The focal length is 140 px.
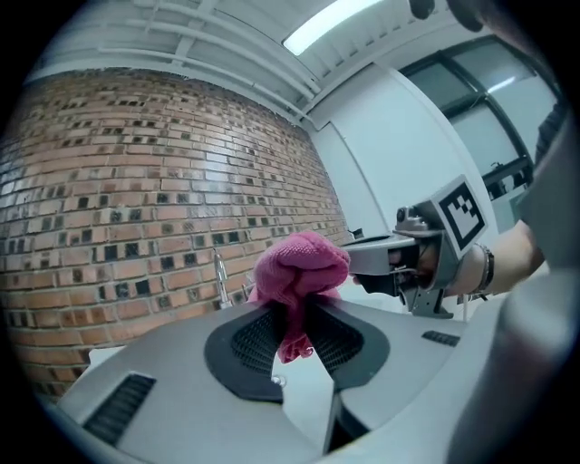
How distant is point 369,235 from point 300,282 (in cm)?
145.1

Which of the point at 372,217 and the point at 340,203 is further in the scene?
the point at 340,203

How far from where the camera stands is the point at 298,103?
5.233 ft

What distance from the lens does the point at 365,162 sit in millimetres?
1267

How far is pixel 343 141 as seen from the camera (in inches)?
55.37

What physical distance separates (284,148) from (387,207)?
1122mm

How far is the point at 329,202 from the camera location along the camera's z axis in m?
1.332

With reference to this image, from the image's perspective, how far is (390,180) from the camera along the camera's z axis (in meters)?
1.123

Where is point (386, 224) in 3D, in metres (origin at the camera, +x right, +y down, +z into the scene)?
(0.930, -0.051, 1.182)

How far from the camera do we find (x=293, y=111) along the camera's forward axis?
1694 mm

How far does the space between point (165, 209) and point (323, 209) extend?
110.8cm

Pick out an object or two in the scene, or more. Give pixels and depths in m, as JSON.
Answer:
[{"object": "cloth", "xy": [299, 273], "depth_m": 0.098}, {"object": "faucet", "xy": [219, 282], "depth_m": 0.404}]

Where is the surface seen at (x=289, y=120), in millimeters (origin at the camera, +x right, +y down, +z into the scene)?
(-24, -1365, 1452)

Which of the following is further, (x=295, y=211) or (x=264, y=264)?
(x=295, y=211)

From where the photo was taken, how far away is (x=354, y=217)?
4.614 feet

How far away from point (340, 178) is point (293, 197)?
0.861 metres

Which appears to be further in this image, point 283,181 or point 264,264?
point 283,181

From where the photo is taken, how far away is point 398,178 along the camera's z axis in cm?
106.9
